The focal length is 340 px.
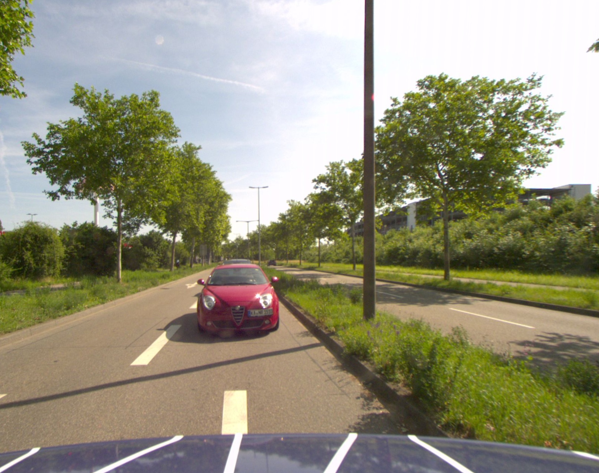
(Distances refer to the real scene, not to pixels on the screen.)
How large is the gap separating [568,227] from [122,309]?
33.0 meters

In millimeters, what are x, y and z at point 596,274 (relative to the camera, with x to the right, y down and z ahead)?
(17388, 2458, 23937)

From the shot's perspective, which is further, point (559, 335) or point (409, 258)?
point (409, 258)

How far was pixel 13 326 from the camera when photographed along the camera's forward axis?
22.2 feet

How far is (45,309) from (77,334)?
311cm

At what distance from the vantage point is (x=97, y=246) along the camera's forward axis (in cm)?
2798

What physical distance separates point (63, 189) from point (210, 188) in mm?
16206

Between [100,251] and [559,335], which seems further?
[100,251]

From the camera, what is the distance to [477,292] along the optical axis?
15.6 meters

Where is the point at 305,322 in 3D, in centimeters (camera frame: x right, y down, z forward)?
(5, 203, 795)

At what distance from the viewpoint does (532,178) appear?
786 inches

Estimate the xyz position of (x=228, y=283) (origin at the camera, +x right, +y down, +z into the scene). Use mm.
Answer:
(-1889, 1205, 8374)

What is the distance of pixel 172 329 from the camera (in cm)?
769

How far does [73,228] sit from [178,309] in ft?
78.4

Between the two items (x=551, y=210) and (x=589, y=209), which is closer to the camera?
(x=589, y=209)

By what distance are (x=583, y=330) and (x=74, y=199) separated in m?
20.8

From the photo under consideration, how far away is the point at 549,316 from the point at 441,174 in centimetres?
1151

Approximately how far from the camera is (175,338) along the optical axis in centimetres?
669

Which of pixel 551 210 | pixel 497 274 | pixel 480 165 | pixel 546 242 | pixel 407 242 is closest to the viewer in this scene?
pixel 480 165

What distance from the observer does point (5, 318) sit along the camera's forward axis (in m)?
7.09

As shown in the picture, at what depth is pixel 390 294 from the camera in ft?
54.4

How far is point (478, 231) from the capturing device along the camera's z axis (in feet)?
134

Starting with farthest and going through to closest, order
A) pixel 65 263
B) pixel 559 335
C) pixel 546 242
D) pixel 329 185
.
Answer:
pixel 329 185, pixel 546 242, pixel 65 263, pixel 559 335
